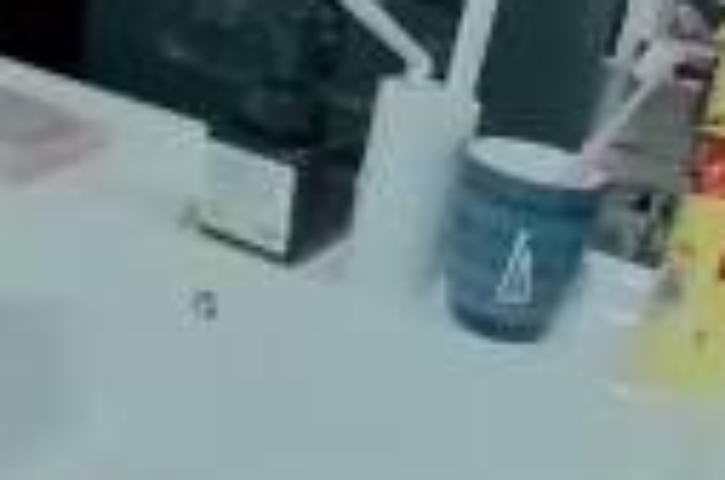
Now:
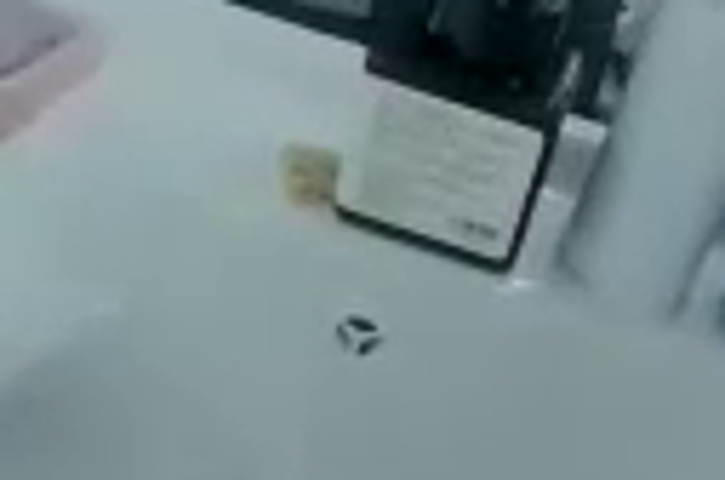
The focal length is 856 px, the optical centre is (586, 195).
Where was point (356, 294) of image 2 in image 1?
[202, 276]
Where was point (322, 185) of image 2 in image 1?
[194, 214]
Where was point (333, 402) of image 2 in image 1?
[194, 351]
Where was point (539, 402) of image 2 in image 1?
[311, 355]
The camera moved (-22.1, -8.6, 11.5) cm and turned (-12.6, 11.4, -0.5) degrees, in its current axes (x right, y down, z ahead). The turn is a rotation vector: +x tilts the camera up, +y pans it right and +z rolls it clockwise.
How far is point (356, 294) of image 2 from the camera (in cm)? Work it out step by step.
Match in image 1: (202, 276)
Lens distortion: too large to triangulate
Depth ≈ 29.3 cm
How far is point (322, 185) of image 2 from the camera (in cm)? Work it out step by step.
Match in image 1: (194, 214)
Lens distortion: too large to triangulate
Depth ≈ 31.0 cm
